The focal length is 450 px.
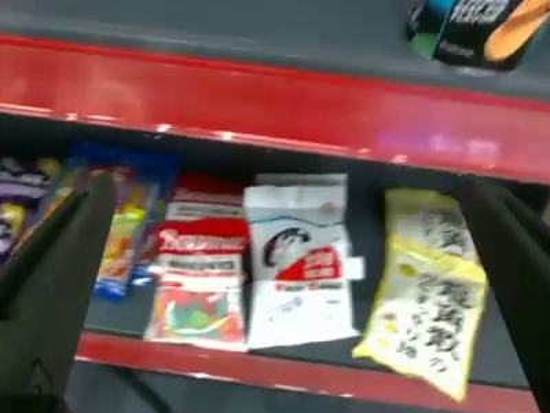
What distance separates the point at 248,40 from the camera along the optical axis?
22.9cm

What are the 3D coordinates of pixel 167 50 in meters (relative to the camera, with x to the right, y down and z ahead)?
(-0.054, -0.078, 0.223)

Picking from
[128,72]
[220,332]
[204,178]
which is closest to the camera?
[128,72]

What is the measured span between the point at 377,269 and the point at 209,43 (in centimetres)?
47.4

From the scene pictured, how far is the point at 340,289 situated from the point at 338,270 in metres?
0.03

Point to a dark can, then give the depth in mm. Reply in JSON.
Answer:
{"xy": [495, 6], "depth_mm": 203}

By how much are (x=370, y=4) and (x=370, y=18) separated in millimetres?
17

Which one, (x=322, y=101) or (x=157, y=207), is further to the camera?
(x=157, y=207)

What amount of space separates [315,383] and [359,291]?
0.13m

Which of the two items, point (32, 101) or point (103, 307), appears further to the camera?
point (103, 307)

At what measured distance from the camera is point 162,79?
0.23 metres

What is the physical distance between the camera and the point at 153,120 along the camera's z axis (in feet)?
0.77

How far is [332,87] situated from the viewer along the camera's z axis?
0.23 meters

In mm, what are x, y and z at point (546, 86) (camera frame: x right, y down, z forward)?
(132, -59, 227)

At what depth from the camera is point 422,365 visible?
0.54 meters

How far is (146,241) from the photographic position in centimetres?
60.7

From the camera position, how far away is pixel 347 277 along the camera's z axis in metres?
0.61

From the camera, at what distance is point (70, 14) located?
0.23m
